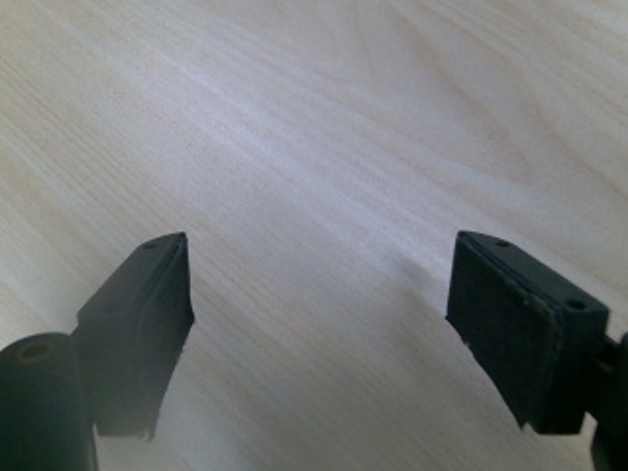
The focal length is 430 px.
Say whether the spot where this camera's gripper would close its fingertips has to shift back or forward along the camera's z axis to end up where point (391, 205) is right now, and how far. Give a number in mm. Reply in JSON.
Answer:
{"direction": "forward", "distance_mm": 22}

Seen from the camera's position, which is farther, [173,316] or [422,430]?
[422,430]

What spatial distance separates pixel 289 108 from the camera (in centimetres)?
14.0

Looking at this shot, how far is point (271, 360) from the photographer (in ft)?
0.42

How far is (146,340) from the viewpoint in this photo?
0.07 metres

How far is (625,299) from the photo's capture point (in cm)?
13.0

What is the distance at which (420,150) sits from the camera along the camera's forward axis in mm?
137

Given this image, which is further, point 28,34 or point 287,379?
point 28,34

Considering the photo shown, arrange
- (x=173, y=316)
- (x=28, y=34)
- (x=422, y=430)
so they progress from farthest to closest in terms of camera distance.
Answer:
1. (x=28, y=34)
2. (x=422, y=430)
3. (x=173, y=316)

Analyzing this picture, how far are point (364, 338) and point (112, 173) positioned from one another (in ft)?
0.32

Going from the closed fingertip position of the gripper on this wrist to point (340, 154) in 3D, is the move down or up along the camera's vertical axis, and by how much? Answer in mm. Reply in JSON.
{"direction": "up", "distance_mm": 35}

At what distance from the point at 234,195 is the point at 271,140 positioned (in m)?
0.02

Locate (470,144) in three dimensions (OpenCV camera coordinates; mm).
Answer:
(49, -29, 137)

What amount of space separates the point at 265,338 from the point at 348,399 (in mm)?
30

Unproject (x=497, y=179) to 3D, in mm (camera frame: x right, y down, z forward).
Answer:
(56, -17, 136)

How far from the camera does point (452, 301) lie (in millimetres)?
111

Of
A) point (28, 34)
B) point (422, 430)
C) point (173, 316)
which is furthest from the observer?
point (28, 34)

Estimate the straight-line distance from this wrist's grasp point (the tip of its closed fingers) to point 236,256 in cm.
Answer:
3.3

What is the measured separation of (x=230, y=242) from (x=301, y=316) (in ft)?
0.11

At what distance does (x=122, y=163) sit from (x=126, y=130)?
0.01 meters

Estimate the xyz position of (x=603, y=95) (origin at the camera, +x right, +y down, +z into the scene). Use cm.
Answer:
(9.0, -4.4, 13.9)

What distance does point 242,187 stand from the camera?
0.14m

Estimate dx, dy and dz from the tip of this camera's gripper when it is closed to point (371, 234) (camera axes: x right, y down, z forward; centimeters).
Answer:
(1.7, -0.9, 2.1)

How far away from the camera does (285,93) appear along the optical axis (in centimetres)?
14.1

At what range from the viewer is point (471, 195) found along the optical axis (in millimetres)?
135

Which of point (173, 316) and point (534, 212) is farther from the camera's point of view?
point (534, 212)
